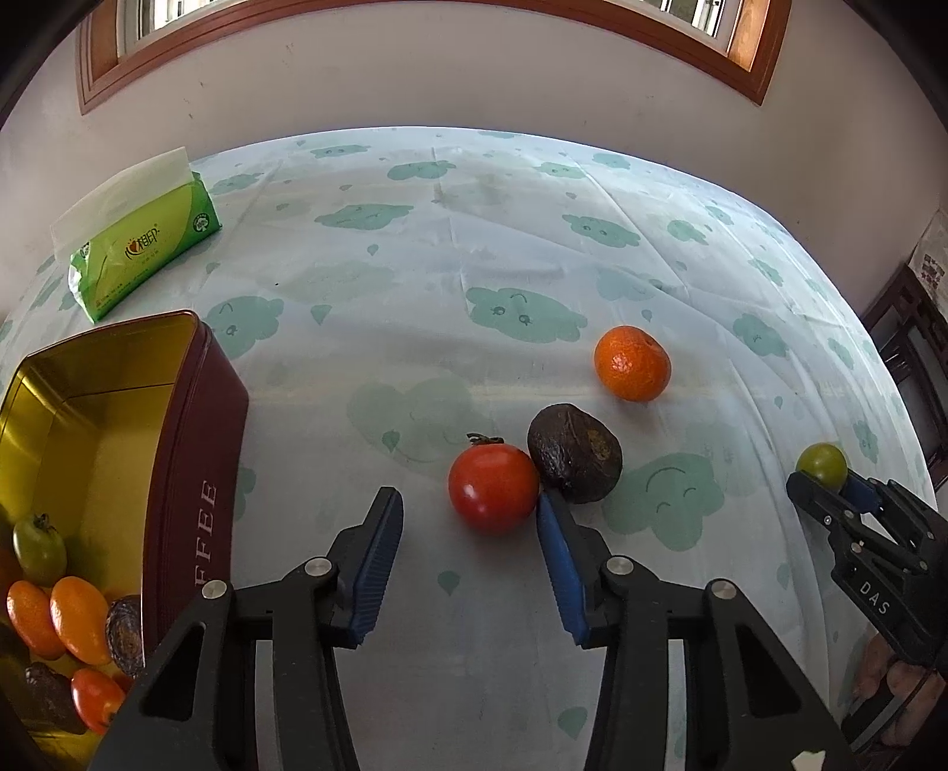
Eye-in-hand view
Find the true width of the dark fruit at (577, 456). Somewhere near 3.8 centimetres.
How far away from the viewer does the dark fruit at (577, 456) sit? The camera is 11.9 centimetres from the dark fruit at (577, 456).
